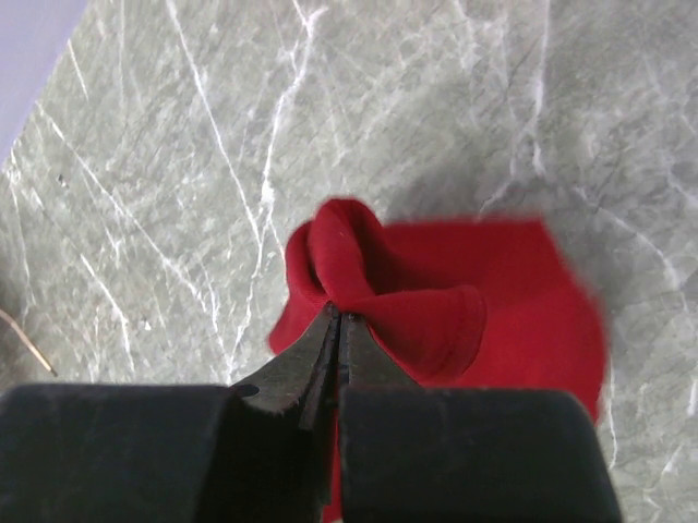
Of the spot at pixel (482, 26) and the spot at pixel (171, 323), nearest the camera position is the spot at pixel (482, 26).
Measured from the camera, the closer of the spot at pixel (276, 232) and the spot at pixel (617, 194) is the spot at pixel (617, 194).
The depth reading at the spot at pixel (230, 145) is 377 mm.
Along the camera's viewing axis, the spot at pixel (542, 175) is 275 mm out.
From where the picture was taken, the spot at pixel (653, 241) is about 255 mm away.
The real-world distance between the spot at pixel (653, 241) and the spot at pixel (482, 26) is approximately 171 mm.
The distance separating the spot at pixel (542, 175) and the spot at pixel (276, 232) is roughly 217 mm.
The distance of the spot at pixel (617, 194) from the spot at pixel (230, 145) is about 302 mm.
